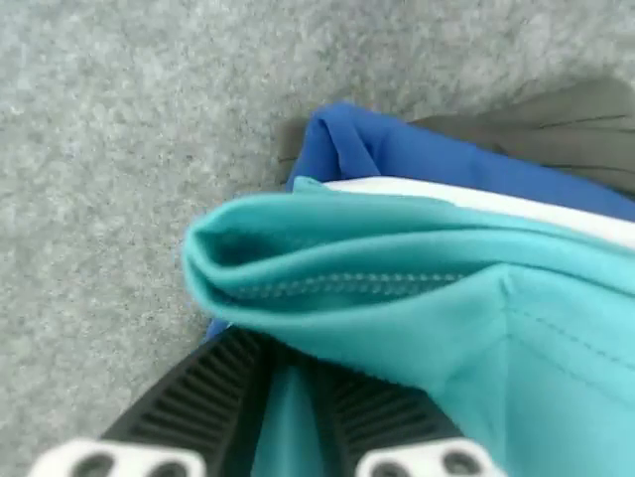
[request] What distance separates point (x=141, y=410) from the camera?
[a] 85 mm
[b] 48 mm
[c] 150 mm
[reply] [a] 85 mm
[request] How far off is point (x=35, y=391) from point (x=399, y=416)?
[a] 44 mm
[b] 131 mm
[c] 26 mm
[d] 76 mm
[reply] [b] 131 mm
[request] What's the camera's distance to point (x=31, y=394)?
[a] 73 mm
[b] 152 mm
[reply] [b] 152 mm
[request] Range to point (x=87, y=124)?
[a] 341 mm
[b] 726 mm
[c] 160 mm
[d] 75 mm
[reply] [c] 160 mm
[request] Work out how far point (x=35, y=391) is from the camera's viewpoint.
[a] 152 mm
[b] 305 mm
[reply] [a] 152 mm
[request] camera to point (x=399, y=416) distance pls
[a] 48 mm
[b] 88 mm
[reply] [b] 88 mm
